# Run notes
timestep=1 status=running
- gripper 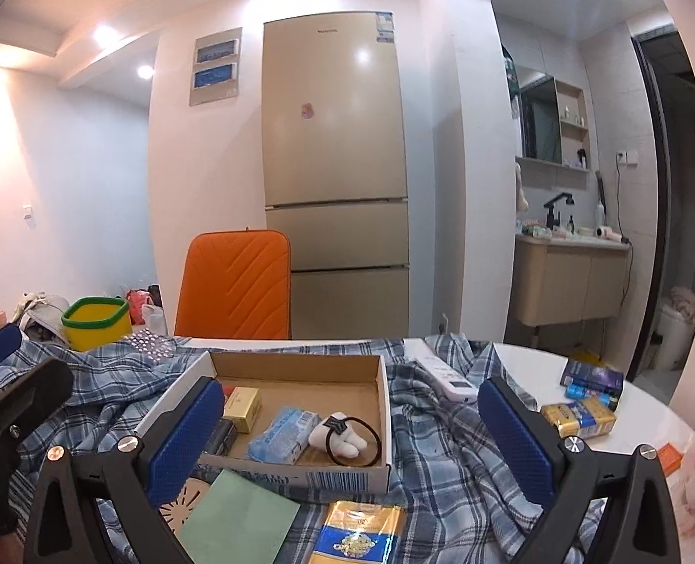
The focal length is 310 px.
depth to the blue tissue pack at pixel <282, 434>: 0.25 m
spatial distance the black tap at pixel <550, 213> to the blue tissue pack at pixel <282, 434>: 1.81 m
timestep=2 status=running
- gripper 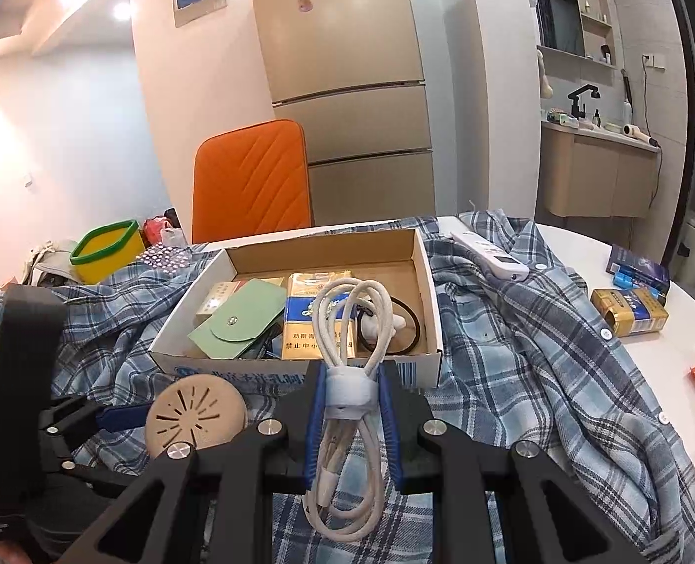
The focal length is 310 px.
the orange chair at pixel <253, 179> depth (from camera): 0.64 m
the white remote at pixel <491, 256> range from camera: 0.28 m
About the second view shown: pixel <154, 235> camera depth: 2.41 m
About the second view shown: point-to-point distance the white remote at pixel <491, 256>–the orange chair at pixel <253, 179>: 0.54 m
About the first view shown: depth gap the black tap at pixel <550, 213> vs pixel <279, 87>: 0.51 m
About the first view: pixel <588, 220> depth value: 1.49 m
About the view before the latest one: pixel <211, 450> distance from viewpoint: 0.23 m
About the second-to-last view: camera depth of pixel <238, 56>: 1.32 m
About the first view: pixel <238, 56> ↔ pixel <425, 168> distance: 1.28 m
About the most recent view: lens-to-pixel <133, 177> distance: 2.47 m
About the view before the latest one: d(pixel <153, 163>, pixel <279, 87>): 1.08 m
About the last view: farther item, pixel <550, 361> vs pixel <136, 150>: pixel <136, 150>
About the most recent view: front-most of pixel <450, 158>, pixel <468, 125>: pixel <468, 125>
